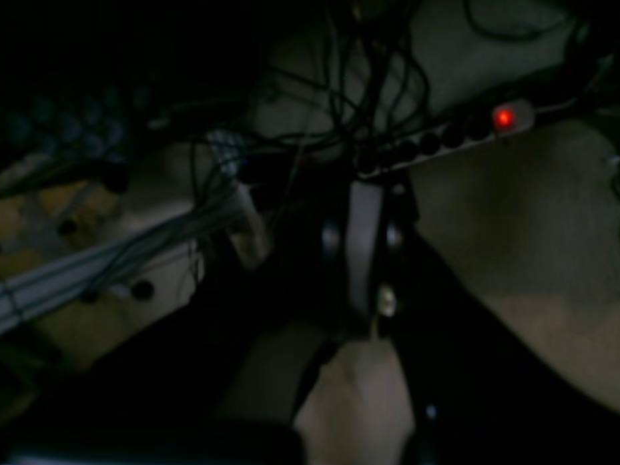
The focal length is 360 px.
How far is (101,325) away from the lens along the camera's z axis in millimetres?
1519

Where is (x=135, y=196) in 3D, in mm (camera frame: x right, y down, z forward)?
(-507, -107, 1138)

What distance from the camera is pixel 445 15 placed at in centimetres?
56.2

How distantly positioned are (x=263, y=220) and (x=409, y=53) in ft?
1.660

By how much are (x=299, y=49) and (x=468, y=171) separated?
1.339 feet

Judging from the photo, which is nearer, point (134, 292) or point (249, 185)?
point (249, 185)

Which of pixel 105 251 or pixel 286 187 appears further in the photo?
pixel 286 187

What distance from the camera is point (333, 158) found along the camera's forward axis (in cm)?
76.3

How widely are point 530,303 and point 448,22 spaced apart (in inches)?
21.25

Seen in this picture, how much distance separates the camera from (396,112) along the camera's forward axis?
658 mm

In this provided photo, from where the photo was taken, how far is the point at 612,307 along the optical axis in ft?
1.924

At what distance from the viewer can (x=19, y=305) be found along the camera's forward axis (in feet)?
1.898

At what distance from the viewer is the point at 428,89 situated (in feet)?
2.015

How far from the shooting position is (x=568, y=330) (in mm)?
645

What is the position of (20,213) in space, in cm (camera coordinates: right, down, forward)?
(-90.4, -6.1, 125.1)

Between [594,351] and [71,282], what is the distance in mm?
929

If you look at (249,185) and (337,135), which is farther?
(249,185)

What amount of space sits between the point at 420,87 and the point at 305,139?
266mm

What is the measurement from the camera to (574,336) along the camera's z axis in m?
0.641

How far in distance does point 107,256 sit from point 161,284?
0.556 meters

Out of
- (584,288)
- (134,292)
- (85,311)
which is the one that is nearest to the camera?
(584,288)

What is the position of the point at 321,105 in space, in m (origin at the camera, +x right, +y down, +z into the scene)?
(0.025, -0.258, 0.739)

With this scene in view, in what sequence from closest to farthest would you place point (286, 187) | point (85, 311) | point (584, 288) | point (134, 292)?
point (584, 288) → point (286, 187) → point (134, 292) → point (85, 311)
